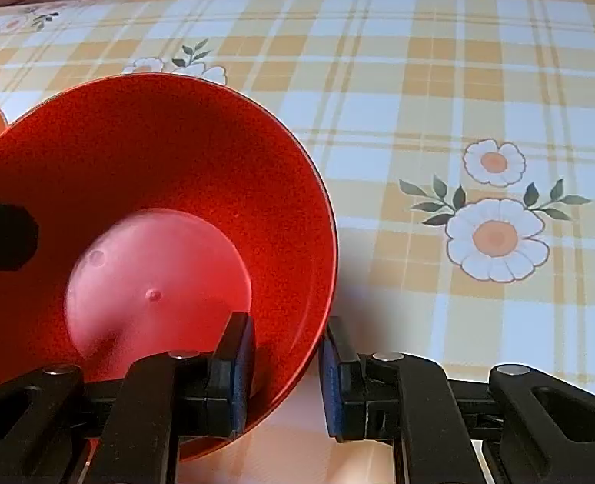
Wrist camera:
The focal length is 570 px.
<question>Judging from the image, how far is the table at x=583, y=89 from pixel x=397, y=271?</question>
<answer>Approx. 5.5 in</answer>
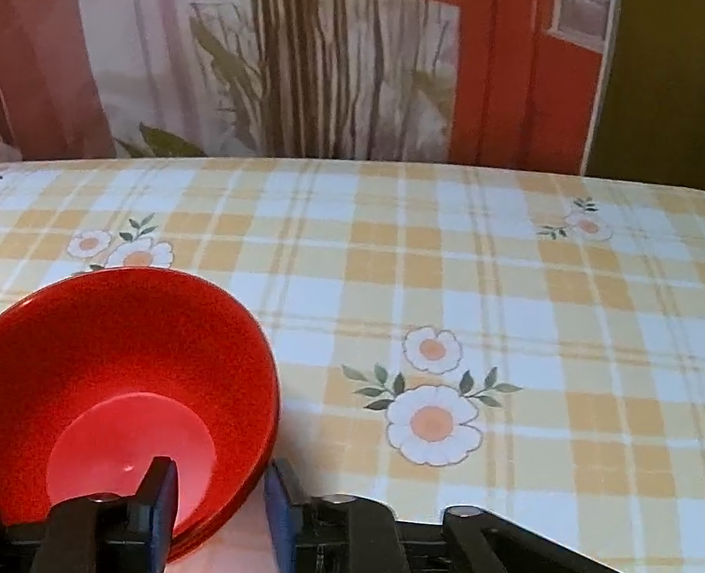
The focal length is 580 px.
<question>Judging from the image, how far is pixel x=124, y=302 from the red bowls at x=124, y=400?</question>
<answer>Approx. 1.4 in</answer>
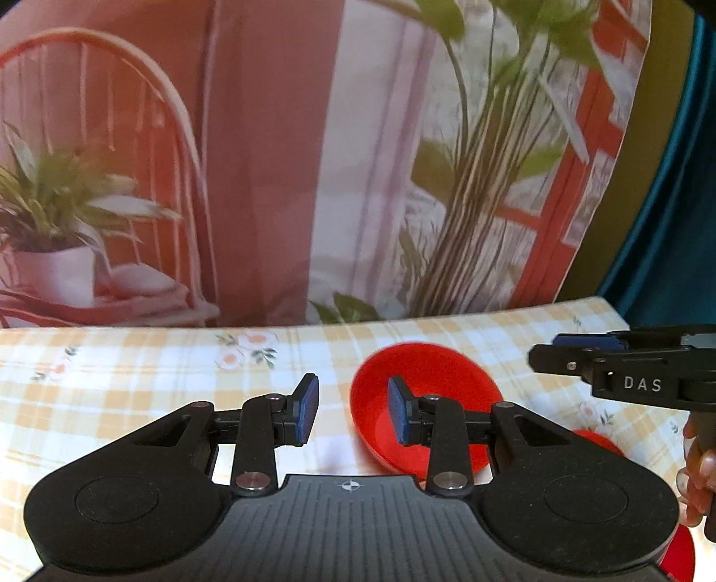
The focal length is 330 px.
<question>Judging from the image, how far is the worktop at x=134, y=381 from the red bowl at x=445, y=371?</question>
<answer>Approx. 10.9 in</answer>
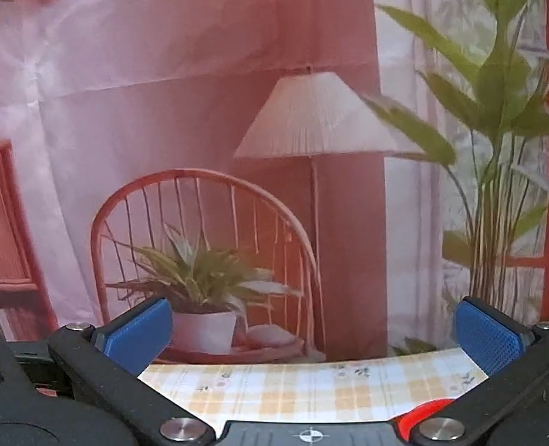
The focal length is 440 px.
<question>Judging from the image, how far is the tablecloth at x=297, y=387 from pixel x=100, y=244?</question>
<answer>Approx. 16.9 in</answer>
